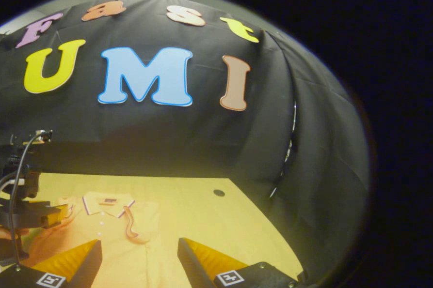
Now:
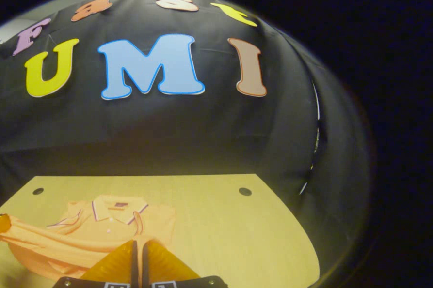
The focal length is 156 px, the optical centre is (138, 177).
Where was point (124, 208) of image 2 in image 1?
[113, 203]
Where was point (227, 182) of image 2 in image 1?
[203, 184]
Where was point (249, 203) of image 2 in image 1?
[224, 203]
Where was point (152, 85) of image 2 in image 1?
[146, 94]
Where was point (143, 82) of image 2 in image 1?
[139, 90]
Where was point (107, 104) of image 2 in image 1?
[102, 107]
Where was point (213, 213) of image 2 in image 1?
[192, 209]
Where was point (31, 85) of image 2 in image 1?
[29, 81]
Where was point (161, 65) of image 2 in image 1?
[157, 76]
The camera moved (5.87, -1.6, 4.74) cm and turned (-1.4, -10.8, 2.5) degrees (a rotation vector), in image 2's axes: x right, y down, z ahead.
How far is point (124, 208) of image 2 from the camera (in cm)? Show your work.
Same point in image 1: (113, 203)
Lens distortion: too large to triangulate
Estimated depth ≈ 46.4 cm
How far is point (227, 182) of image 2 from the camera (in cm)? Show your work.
Same point in image 1: (203, 184)
Lens distortion: too large to triangulate
Estimated depth ≈ 53.8 cm
